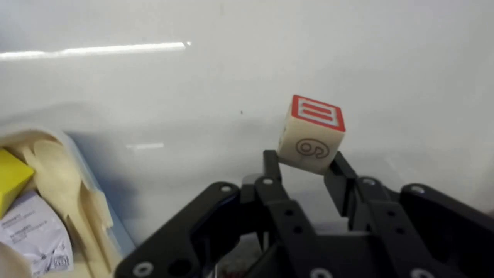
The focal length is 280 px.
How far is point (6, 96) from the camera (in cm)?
20.8
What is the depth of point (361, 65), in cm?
21.3
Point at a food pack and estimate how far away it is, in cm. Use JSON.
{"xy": [38, 237], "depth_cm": 24.5}
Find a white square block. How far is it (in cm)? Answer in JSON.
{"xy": [312, 135], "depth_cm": 14.5}
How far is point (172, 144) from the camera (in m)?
0.23
